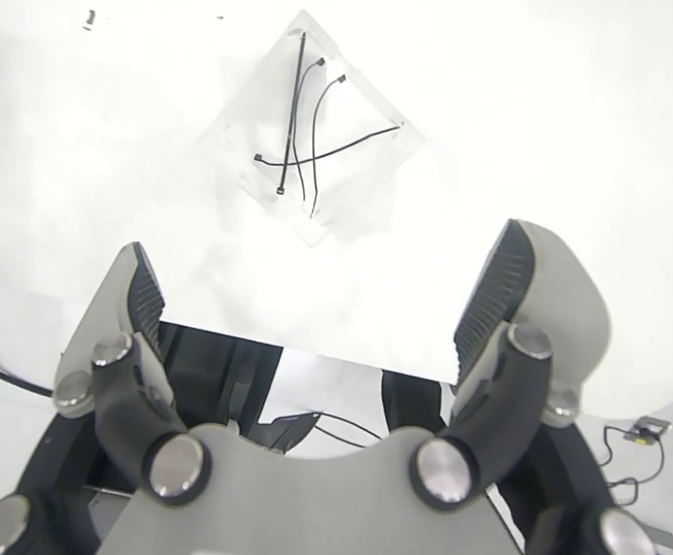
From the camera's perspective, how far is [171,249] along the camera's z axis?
25.9 cm

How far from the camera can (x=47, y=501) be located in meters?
0.070

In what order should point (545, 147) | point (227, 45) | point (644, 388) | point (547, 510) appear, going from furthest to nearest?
point (644, 388), point (545, 147), point (227, 45), point (547, 510)

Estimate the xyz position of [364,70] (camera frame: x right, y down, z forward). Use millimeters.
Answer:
(17, -129, 199)

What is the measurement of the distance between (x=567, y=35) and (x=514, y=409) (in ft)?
0.755

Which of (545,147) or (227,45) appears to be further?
(545,147)

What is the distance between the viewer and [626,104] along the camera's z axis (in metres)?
0.217

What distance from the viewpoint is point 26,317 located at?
1.056 m

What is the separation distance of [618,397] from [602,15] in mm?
316

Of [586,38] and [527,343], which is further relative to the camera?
[586,38]

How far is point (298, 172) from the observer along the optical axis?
23.2cm

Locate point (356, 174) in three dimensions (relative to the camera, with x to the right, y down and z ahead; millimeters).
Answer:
(13, -73, 235)

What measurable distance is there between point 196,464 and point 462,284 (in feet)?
0.847

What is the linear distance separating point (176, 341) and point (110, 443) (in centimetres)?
70.4

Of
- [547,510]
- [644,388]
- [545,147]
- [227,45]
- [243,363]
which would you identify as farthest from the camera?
[243,363]

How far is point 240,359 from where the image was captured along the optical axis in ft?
2.430

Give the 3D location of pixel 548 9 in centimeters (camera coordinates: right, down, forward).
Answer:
(12.2, -15.5, 18.6)

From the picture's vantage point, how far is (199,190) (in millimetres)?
235

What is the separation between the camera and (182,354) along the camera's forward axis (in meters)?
0.707

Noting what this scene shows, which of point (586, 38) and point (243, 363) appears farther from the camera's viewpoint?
point (243, 363)

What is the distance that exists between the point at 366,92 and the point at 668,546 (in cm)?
253.8

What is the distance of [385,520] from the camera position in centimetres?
6.0

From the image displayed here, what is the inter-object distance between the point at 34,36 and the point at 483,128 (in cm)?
28.7
